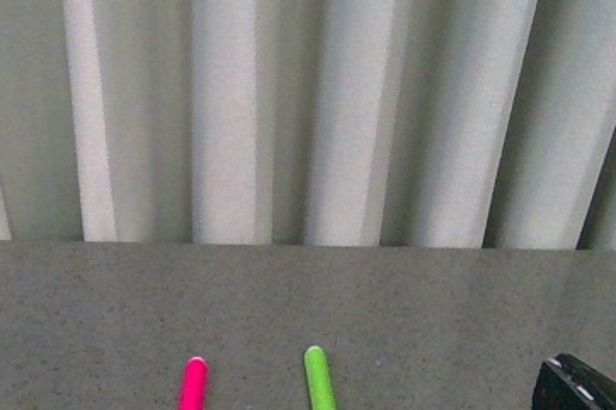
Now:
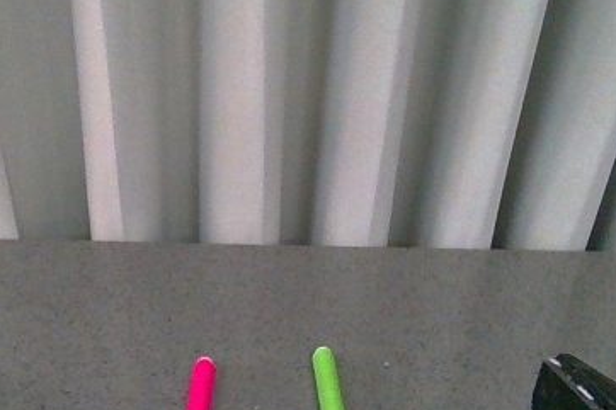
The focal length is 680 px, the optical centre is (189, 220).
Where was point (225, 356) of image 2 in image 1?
[217, 356]
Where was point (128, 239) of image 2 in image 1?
[121, 239]
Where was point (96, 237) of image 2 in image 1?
[88, 237]
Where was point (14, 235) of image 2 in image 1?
[6, 236]
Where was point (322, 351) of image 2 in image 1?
[314, 350]
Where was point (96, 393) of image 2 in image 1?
[88, 394]
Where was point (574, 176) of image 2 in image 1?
[564, 175]
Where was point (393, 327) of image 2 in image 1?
[385, 326]
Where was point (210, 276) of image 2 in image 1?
[202, 276]
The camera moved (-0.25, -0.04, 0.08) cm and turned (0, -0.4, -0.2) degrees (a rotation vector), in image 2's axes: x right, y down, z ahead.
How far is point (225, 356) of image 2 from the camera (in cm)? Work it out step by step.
In image 1: (217, 356)
Lens distortion: small
With the camera's turn undone = (217, 356) rotated by (0, 0.4, 0.2) degrees = (221, 356)
Parallax in x = 221 - 225 = -4 px, too small to triangulate
Depth by eye ≈ 50.8 cm
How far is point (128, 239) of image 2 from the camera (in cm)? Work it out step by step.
In image 1: (121, 239)
Lens distortion: small
With the camera's turn undone = (121, 239) rotated by (0, 0.4, 0.2) degrees = (126, 239)
Parallax in x = 126 - 128 = -2 px, too small to triangulate
Depth by eye ≈ 66.3 cm
